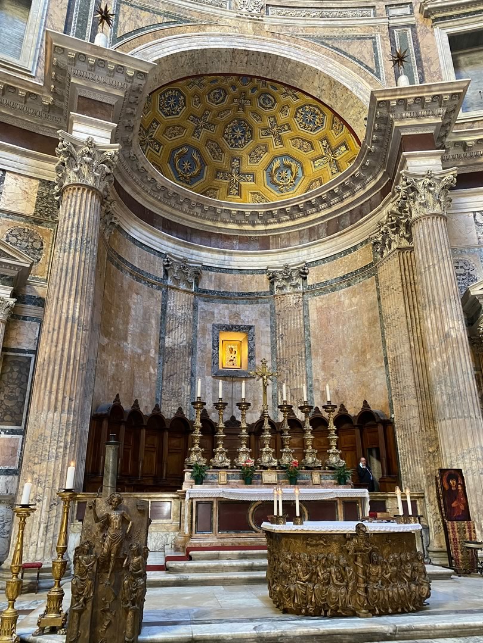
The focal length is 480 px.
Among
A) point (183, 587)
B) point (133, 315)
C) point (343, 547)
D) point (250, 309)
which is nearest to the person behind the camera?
point (343, 547)

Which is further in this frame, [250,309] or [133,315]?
[250,309]

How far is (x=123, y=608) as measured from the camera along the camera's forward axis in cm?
408

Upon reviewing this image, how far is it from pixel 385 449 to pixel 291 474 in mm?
3816

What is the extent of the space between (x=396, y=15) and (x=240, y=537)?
53.6ft

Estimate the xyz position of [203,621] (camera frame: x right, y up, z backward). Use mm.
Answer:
(-374, -2917, -4711)

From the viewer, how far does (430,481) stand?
34.5 feet

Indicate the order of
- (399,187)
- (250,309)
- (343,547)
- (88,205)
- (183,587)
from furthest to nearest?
(250,309), (399,187), (88,205), (183,587), (343,547)

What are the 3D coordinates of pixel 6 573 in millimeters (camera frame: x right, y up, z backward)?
(-3871, -4146, -7980)

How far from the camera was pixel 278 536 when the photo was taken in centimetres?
557

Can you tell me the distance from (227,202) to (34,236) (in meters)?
7.62

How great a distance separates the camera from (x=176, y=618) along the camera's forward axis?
15.9ft

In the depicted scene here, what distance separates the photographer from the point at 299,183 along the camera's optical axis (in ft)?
56.9

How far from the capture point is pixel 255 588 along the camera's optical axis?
21.7 ft

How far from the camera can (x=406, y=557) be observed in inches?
207

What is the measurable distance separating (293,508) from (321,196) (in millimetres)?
10397

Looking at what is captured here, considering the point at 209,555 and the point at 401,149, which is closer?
the point at 209,555

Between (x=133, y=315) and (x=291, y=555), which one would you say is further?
(x=133, y=315)

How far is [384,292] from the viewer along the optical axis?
1342 cm

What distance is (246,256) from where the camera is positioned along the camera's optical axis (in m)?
17.1

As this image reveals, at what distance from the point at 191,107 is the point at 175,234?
4.26 metres

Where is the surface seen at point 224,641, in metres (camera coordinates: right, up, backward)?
(-0.15, -2.83, -4.28)

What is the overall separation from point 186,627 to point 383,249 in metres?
11.2
